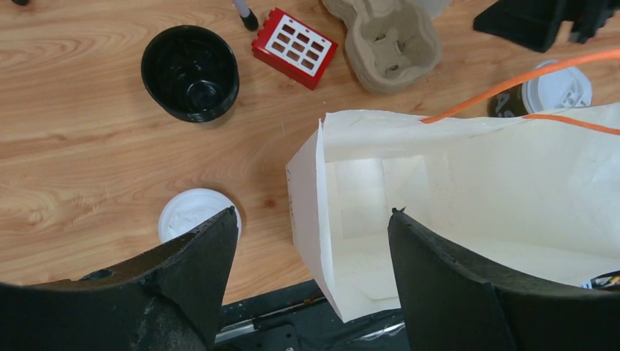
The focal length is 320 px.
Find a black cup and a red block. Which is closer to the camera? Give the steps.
Black cup: at (190, 74), depth ≈ 37.1 cm
Red block: at (291, 47), depth ≈ 41.4 cm
Depths: 37.1 < 41.4
Closer to the camera: black cup
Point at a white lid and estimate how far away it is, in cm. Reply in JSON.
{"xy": [197, 204], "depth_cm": 38.4}
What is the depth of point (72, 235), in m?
0.39
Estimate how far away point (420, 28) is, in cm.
40.0
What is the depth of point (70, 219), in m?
0.39
